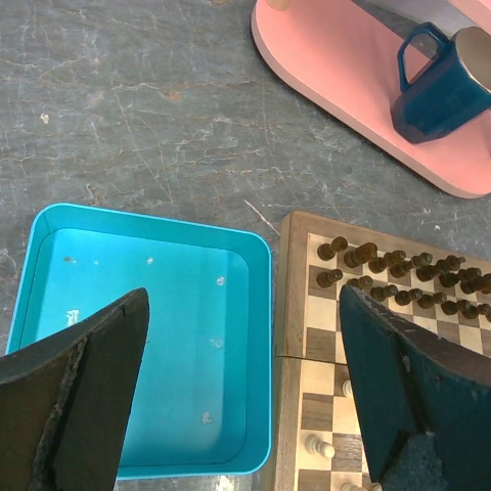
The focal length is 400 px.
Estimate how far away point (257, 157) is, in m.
0.432
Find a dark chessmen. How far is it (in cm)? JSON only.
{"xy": [399, 271], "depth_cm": 40.9}
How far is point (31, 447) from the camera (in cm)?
7.0
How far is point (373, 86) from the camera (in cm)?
49.1
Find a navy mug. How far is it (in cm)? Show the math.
Position in the image: (448, 88)
Endpoints: (415, 29), (470, 119)
Apparent span = sqrt((470 - 415)**2 + (119 - 29)**2) = 105 px
True span ~ 11.0 cm
Depth = focal length * true span / apparent span = 400 * 11.0 / 105 = 41.9 cm
